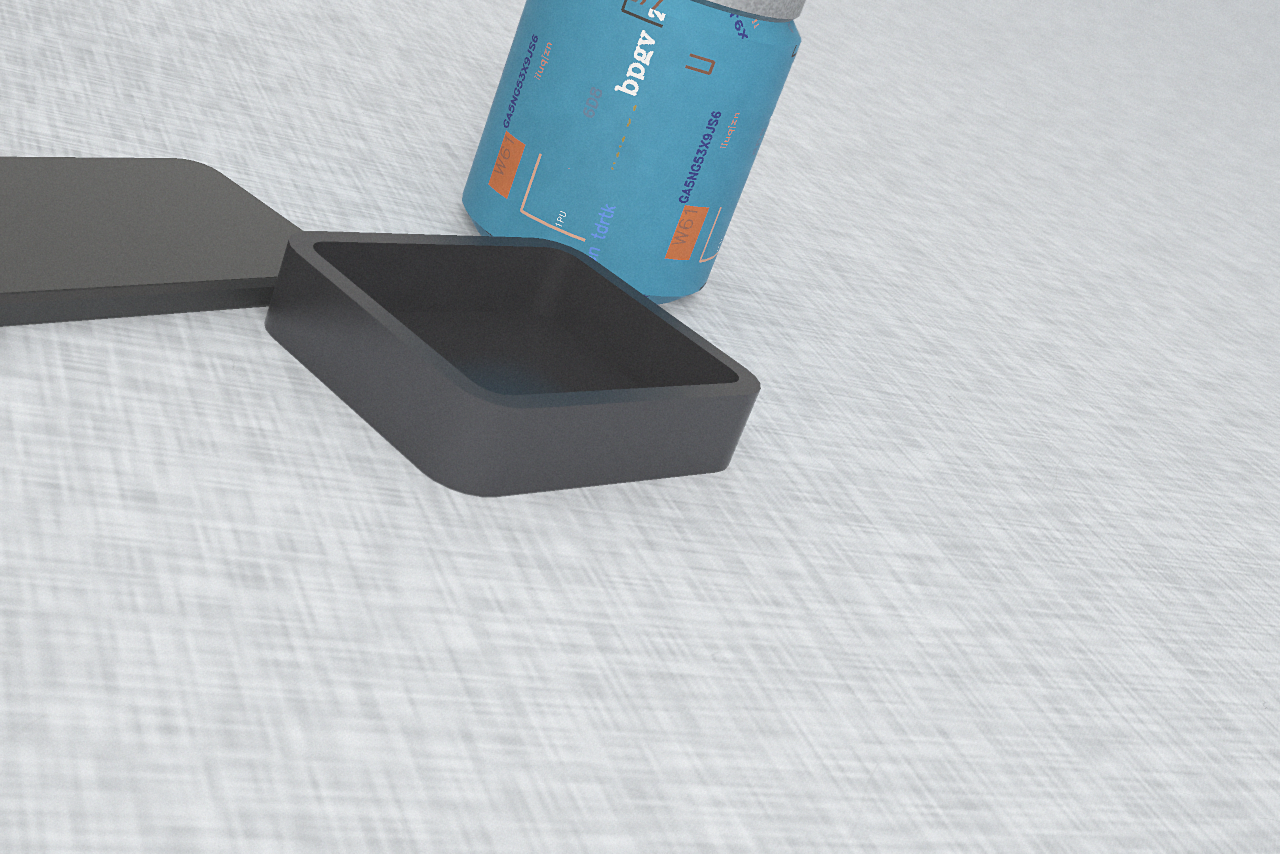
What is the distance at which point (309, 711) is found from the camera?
306 mm

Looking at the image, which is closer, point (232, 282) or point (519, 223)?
point (232, 282)

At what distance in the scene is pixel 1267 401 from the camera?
27.91 inches

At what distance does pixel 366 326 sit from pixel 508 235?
134 millimetres

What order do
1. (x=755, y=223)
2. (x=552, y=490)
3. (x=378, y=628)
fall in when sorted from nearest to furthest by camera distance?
(x=378, y=628) < (x=552, y=490) < (x=755, y=223)

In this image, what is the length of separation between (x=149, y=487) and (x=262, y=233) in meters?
0.13

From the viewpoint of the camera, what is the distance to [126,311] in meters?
0.41

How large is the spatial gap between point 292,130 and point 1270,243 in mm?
645

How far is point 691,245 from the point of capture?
21.35 inches

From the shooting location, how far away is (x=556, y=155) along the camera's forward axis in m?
0.52

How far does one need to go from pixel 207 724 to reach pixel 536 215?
0.27m

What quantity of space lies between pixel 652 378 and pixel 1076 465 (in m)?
0.16

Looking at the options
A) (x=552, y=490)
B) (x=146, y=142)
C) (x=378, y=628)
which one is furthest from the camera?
(x=146, y=142)

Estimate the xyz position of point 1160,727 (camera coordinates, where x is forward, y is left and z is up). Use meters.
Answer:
(0.415, -0.121, -0.070)

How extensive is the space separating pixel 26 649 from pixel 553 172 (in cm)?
26.8

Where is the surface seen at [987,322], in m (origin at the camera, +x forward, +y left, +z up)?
(0.669, -0.130, 0.039)

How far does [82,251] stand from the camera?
1.381 feet

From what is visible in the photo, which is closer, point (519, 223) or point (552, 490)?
point (552, 490)

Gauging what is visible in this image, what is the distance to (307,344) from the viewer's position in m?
0.43

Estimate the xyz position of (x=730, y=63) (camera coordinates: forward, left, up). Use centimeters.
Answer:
(51.3, -2.6, 10.4)

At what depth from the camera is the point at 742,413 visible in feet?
1.48

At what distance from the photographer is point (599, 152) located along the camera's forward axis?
51.9 cm
